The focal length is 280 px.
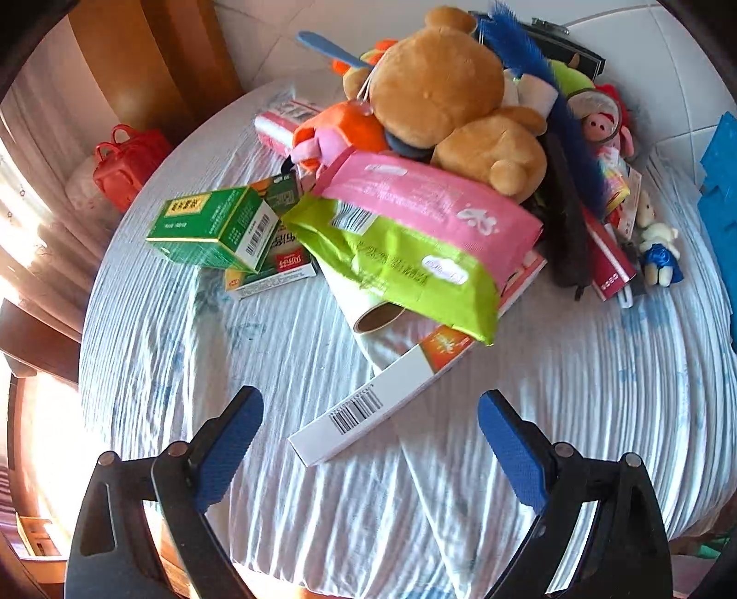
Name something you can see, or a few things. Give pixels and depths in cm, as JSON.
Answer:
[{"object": "brown teddy bear", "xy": [441, 101], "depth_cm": 15.0}, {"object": "green box", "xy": [216, 226], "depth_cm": 17.7}, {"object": "pink wipes pack", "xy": [428, 202], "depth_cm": 15.6}, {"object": "green wipes pack", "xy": [406, 272], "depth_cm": 15.2}, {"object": "long white carton", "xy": [368, 409], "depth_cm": 16.5}]

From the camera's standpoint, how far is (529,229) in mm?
146

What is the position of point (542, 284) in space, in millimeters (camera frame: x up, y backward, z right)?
(23, -213, 153)

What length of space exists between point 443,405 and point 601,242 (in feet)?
0.67

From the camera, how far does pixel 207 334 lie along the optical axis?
0.22m

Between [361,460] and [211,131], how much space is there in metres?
0.57

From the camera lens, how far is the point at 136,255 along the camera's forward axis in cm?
27.8

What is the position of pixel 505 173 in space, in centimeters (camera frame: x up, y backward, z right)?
(8.7, -14.8, 8.7)

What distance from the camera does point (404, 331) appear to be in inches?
7.92

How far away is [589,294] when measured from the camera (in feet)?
0.67

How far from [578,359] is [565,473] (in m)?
0.17

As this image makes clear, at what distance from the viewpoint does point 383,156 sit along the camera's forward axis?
18.8 centimetres

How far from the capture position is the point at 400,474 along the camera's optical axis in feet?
0.54

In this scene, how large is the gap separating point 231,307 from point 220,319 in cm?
1.5

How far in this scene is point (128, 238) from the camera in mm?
296

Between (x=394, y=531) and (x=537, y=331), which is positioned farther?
(x=537, y=331)

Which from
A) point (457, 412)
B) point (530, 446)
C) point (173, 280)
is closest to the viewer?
point (530, 446)
